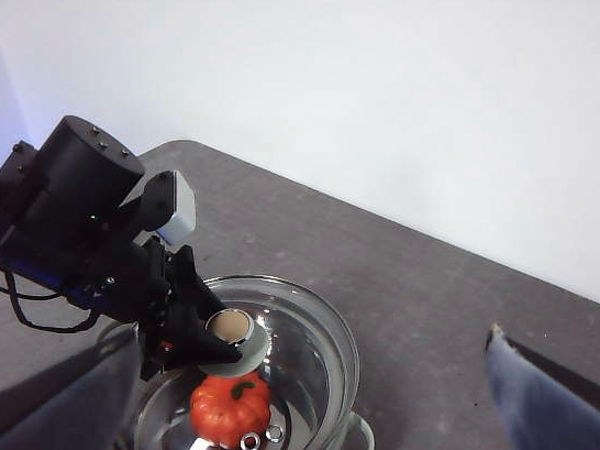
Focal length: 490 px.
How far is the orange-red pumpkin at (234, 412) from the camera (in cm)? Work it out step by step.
Actual size ≈ 8.1 cm
Opposite edges: (189, 412), (270, 412)
Apparent size = 270 − 189 = 81 px
Depth = focal length × actual size ÷ apparent size = 490 × 8.1 ÷ 81 = 49.0 cm
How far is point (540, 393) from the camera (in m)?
0.104
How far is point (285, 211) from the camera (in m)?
0.923
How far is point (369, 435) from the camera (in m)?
0.452
